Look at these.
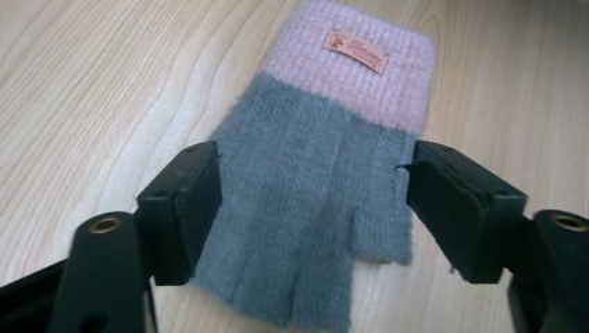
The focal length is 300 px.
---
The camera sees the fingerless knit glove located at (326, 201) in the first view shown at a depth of 0.139 m.
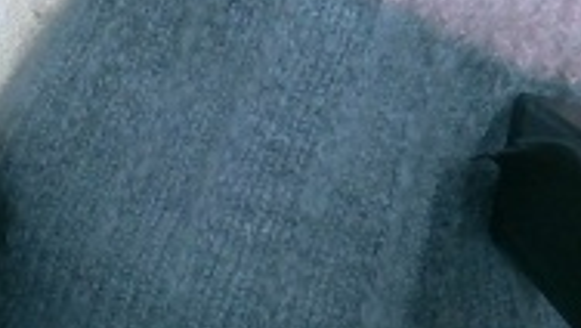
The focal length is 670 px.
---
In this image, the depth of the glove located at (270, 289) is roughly 0.084 m.
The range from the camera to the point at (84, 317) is 0.084 m.
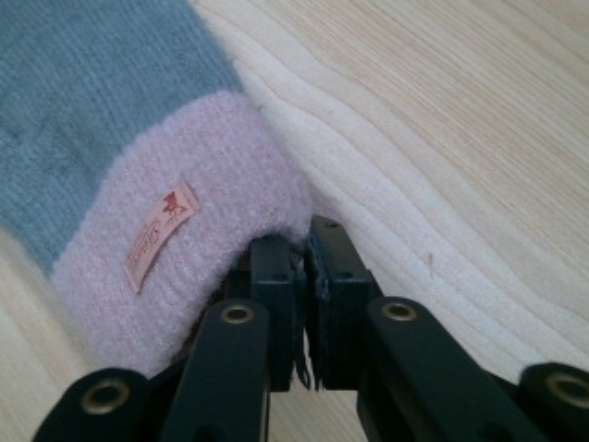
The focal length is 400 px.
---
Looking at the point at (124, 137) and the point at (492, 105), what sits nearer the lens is the point at (124, 137).
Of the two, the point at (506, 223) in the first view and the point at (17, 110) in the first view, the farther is the point at (17, 110) in the first view.
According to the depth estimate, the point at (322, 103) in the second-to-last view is 0.084 m from the camera.
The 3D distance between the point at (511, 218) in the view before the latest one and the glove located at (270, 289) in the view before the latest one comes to 0.032 m.
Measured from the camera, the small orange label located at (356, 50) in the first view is 0.144 m away.
